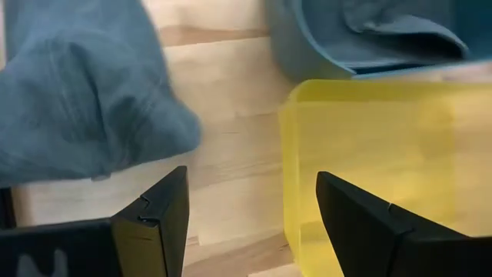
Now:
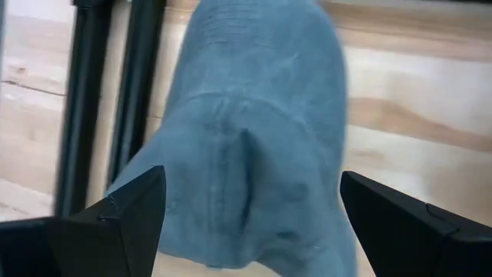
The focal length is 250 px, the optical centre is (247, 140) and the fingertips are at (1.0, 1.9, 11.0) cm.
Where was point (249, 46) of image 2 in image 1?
out of view
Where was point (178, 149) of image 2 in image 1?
[22, 71]
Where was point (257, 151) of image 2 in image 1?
[84, 54]
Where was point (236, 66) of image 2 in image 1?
[51, 14]
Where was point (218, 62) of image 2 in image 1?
[37, 15]
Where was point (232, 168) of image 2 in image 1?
[72, 72]
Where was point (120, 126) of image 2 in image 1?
out of view
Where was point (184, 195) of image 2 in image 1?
[43, 110]
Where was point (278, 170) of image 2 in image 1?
[103, 61]
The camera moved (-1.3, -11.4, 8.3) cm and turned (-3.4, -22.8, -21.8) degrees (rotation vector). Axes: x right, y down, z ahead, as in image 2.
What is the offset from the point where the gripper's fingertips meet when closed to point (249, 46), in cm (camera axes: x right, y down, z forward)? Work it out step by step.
In image 1: out of view, so can't triangulate
Estimated depth ≈ 16.4 cm
Right of the camera = (x − centre x) × depth / focal length = (249 − 247) × 16.4 / 250 = 0.1 cm
Down from the camera = (y − centre y) × depth / focal length = (46 − 140) × 16.4 / 250 = -6.2 cm
From the fingertips = (right, down, depth) − fingertips = (0.1, -6.2, 16.4) − (1.0, 1.9, 11.0) = (-0.9, -8.1, 5.4) cm
Is that point where the fingertips would close? no
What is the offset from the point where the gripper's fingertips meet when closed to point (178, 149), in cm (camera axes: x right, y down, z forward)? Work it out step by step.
In image 1: (22, 71)
Lens distortion: small
With the camera's turn undone = (22, 71) rotated by (3.4, 22.8, 21.8) degrees = (189, 22)
Disparity in y = 22 − 149 = -127 px
Pixels from centre = 22 − 140 = -118 px
Depth = (focal length × move down − pixels from centre × move ahead) / disparity = (250 × (-11.4) − (-118) × 8.3) / (-127) = (-2850 − (-979.4)) / (-127) = -1870.6 / (-127) = 14.7 cm
Right of the camera = (x − centre x) × depth / focal length = (178 − 247) × 14.7 / 250 = -4.1 cm
Down from the camera = (y − centre y) × depth / focal length = (149 − 140) × 14.7 / 250 = 0.5 cm
From the fingertips = (right, down, depth) − fingertips = (-4.1, 0.5, 14.7) − (1.0, 1.9, 11.0) = (-5.1, -1.4, 3.7) cm
Is that point where the fingertips would close? no
